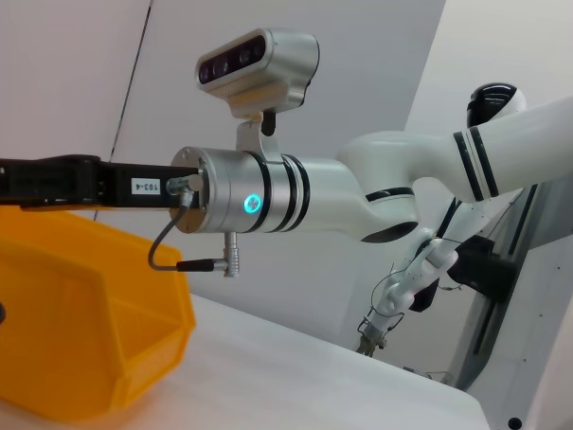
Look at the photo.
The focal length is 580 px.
<question>How far away does point (442,50) sit from the point where this was shot? In cm, please.</question>
<answer>about 241.3 centimetres</answer>
<question>How far does point (186,421) lie from the point of view of this shot? In cm, please.</question>
<answer>about 47.0 centimetres</answer>
<question>Quick one: depth of point (280,239)? In cm, please.</question>
<answer>about 83.2 centimetres</answer>
